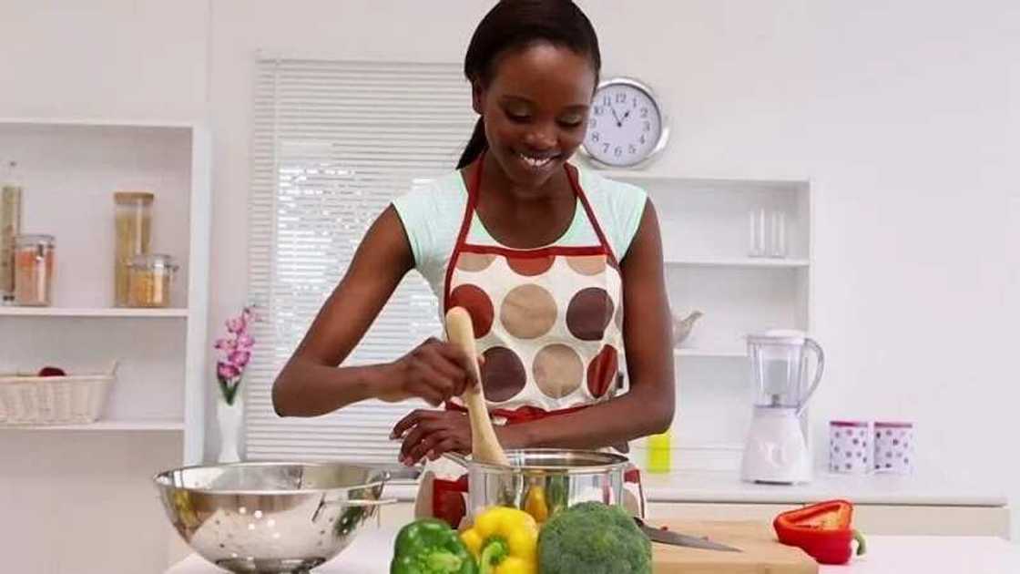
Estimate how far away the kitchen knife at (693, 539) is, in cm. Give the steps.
Edge pixels: (636, 522), (740, 551)
True size parallel to the image plane: about 12.4 cm
Size in pixels = sqrt((740 - 636)^2 + (551 - 522)^2) = 108 px
Focal length: about 1340 px
Distance from the camera = focal length * true size / size in pixels = 1340 * 12.4 / 108 = 153.9 cm
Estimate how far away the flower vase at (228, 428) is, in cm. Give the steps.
Edge pixels: (236, 395), (236, 462)
True size parallel to the image plane: about 18.2 cm
Size in pixels = 462 - 395 = 67 px
Distance from the camera = focal length * true size / size in pixels = 1340 * 18.2 / 67 = 364.0 cm
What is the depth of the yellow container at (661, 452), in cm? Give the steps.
Edge pixels: (659, 434), (659, 473)
True size parallel to the image plane: about 10.9 cm
Size in pixels = 473 - 434 = 39 px
Distance from the camera = focal length * true size / size in pixels = 1340 * 10.9 / 39 = 374.5 cm
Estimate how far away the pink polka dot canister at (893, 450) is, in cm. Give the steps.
Edge pixels: (893, 421), (893, 473)
True size parallel to the image plane: about 14.4 cm
Size in pixels = 473 - 421 = 52 px
Distance from the camera = focal length * true size / size in pixels = 1340 * 14.4 / 52 = 371.1 cm
